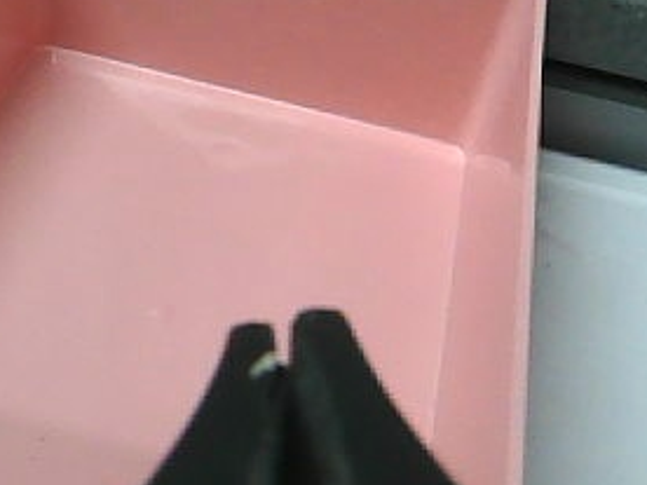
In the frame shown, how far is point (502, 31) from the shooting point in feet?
1.65

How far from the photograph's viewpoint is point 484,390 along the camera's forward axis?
368mm

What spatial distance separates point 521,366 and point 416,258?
0.15m

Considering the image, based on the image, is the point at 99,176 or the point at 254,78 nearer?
the point at 99,176

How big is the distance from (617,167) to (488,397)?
0.25 m

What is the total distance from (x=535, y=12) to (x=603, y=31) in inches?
2.18

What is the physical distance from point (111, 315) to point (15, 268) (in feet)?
0.14

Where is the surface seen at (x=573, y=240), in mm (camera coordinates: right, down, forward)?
(112, -2, 526)

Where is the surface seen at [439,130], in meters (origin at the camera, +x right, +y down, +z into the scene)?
(0.055, -0.053, 0.545)

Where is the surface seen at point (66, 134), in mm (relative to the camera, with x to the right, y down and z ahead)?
(-114, -47, 507)

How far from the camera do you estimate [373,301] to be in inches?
18.48

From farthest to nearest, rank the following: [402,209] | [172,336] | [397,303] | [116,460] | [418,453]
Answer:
1. [402,209]
2. [397,303]
3. [172,336]
4. [116,460]
5. [418,453]

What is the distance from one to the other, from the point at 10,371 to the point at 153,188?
0.364ft

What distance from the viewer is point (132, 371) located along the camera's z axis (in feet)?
1.39

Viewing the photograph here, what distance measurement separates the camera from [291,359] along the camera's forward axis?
0.345 ft

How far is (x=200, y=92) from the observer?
0.55m

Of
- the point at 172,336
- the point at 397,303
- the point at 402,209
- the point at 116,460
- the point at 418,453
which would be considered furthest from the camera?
the point at 402,209

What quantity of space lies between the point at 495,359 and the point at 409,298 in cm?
11.5

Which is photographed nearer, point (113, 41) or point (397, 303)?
point (397, 303)

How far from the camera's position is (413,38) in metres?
0.51

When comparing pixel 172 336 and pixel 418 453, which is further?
pixel 172 336

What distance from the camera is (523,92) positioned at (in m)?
0.45

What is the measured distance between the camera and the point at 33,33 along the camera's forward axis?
53.4 centimetres
